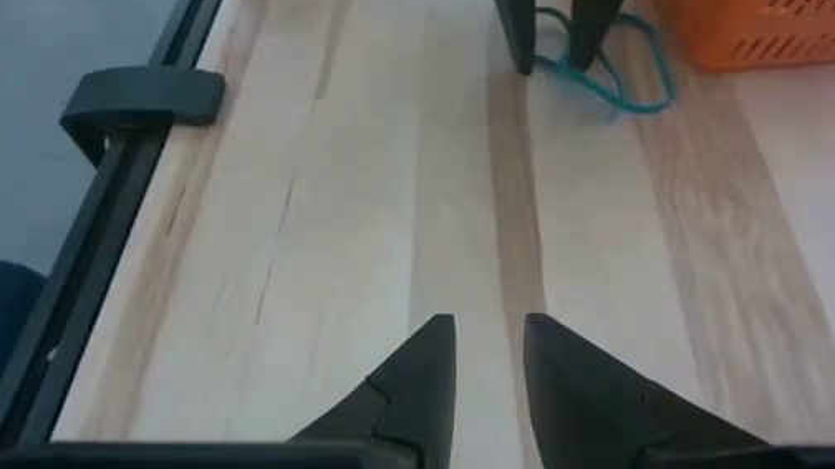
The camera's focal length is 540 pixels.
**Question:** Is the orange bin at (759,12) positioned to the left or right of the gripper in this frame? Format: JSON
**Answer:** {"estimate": "right"}

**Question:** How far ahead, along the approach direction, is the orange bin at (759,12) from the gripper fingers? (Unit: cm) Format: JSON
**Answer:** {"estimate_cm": 12.4}

